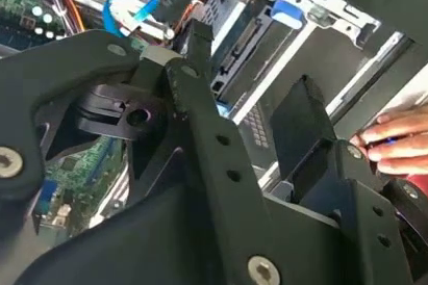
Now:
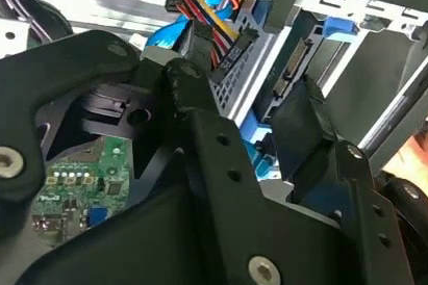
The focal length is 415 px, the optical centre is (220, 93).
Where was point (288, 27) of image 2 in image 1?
[243, 4]
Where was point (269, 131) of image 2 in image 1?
hidden
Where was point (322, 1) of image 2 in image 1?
out of view
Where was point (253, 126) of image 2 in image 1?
hidden
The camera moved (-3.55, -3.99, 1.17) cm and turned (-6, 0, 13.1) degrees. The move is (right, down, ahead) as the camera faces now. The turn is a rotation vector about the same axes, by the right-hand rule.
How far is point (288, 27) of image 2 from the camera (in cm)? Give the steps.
In image 1: (243, 4)
Lens distortion: small
Corrected for the turn = (243, 4) rotated by (6, 0, -13.1) degrees = (217, -45)
Parallax in y = -45 - 27 = -72 px
Pixels from centre = -45 - 93 = -138 px
Depth = (focal length * move down - pixels from centre * move ahead) / parallax = (415 * (-3.99) - (-138) * 1.17) / (-72) = (-1655.85 - (-161.46)) / (-72) = -1494.39 / (-72) = 20.8 cm
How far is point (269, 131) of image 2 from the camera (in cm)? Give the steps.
In image 1: hidden, so can't triangulate
Depth by eye: about 24.3 cm
